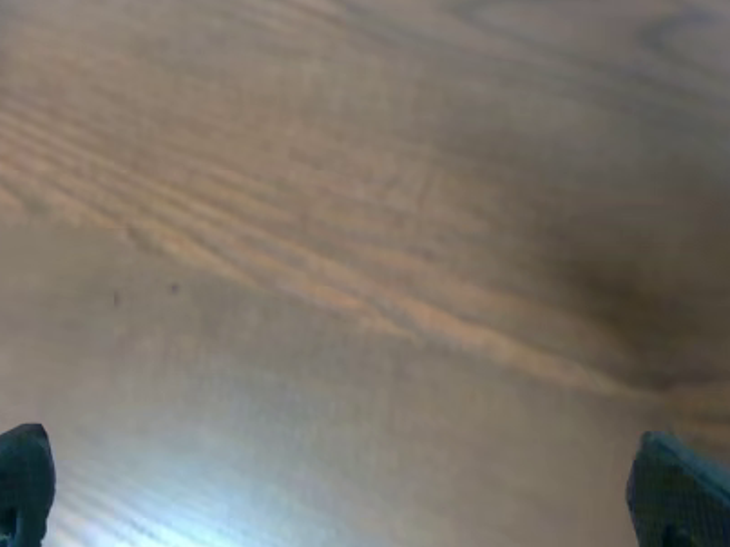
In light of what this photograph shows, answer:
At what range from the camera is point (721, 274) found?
0.36 meters

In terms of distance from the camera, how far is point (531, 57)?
41.6cm

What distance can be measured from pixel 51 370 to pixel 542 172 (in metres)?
0.34

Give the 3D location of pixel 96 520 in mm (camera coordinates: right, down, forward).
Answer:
(-155, 143, 335)

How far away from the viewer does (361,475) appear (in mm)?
337

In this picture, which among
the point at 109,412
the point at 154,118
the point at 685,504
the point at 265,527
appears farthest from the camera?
the point at 154,118

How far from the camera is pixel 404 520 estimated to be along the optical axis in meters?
0.33

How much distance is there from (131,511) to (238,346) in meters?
0.11

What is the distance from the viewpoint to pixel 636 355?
35.1cm

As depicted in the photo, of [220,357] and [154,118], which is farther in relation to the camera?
[154,118]

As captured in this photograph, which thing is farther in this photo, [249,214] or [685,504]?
[249,214]

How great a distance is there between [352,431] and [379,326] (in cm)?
6.4

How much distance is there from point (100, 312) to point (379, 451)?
19.7 cm

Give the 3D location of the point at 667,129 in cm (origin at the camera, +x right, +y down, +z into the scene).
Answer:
(20.0, -9.6, 39.4)

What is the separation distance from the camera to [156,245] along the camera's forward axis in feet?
1.26

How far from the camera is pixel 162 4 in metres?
0.45

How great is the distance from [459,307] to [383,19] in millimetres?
224

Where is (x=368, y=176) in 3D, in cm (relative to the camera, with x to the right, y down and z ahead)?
(0.2, -6.5, 39.3)

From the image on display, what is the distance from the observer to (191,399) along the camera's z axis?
1.160ft

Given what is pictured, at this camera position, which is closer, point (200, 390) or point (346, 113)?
point (200, 390)

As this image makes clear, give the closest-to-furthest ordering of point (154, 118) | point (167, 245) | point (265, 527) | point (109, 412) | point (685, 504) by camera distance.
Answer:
point (685, 504) < point (265, 527) < point (109, 412) < point (167, 245) < point (154, 118)

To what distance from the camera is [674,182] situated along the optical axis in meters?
0.38

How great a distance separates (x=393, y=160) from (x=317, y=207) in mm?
61
